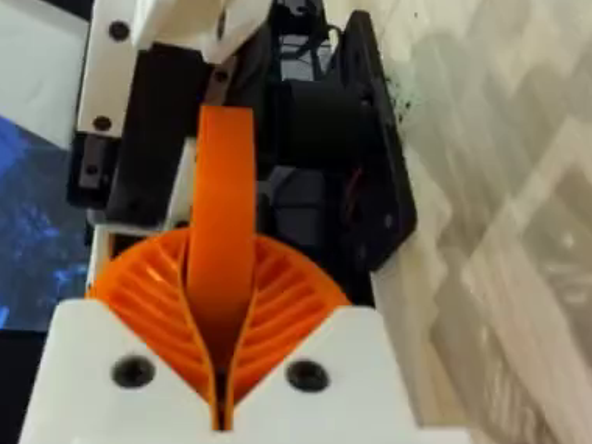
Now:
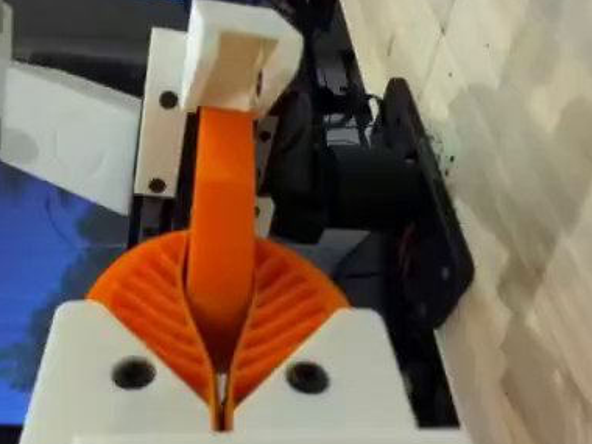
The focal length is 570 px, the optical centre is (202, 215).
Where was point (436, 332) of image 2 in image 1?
[373, 275]
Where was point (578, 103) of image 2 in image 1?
[544, 67]
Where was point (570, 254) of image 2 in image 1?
[513, 218]
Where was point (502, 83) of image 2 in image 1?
[468, 33]
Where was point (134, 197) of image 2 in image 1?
[77, 133]
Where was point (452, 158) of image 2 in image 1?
[408, 104]
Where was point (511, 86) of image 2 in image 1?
[478, 37]
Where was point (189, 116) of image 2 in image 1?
[140, 53]
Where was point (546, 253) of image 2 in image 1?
[489, 213]
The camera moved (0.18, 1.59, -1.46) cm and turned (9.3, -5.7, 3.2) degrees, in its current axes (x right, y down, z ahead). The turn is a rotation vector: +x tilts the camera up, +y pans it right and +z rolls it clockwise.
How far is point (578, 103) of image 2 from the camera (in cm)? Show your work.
Same point in image 1: (544, 67)
Lens distortion: small
Without the rotation = (544, 67) rotated by (-9.3, 5.7, -3.2) degrees = (607, 135)
Parallax in y = 135 - 103 = 32 px
Pixels from centre = 135 - 215 = -80 px
Depth = (focal length * move down - pixels from centre * move ahead) / parallax = (570 * 1.59 - (-80) * (-1.46)) / 32 = (906.3 - 116.8) / 32 = 789.5 / 32 = 24.7 cm
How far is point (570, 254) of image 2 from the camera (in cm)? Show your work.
Same point in image 1: (513, 218)
Lens distortion: small
Without the rotation = (513, 218) rotated by (-9.3, 5.7, -3.2) degrees = (598, 294)
Parallax in y = 294 - 254 = 40 px
Pixels from centre = 294 - 215 = 79 px
Depth = (focal length * move down - pixels from centre * move ahead) / parallax = (570 * 1.59 - 79 * (-1.46)) / 40 = (906.3 - (-115.34)) / 40 = 1021.64 / 40 = 25.5 cm
